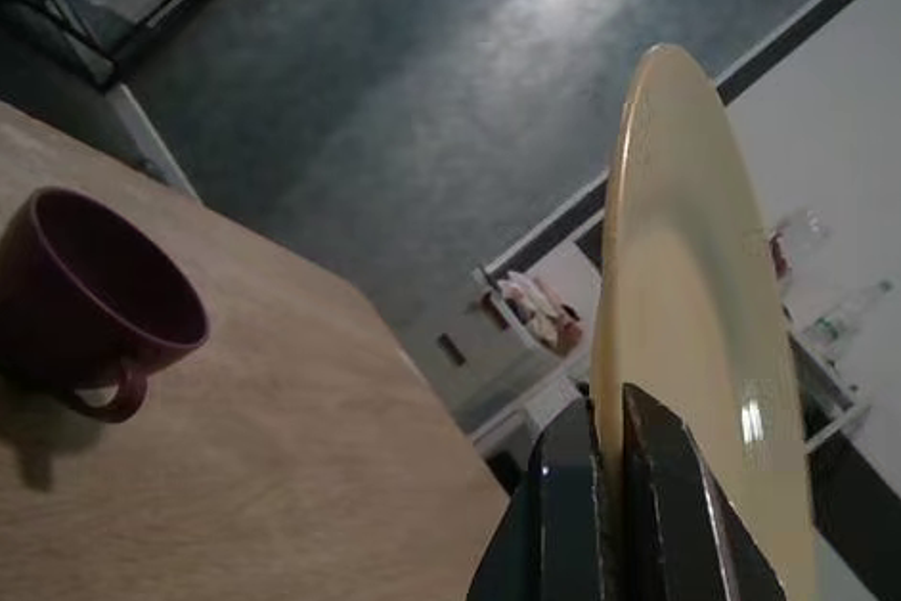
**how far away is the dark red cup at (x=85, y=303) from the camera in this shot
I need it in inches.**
~12.6 inches

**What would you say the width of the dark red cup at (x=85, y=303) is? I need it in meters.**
~0.084 meters

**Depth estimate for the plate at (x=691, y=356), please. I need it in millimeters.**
~195 millimeters

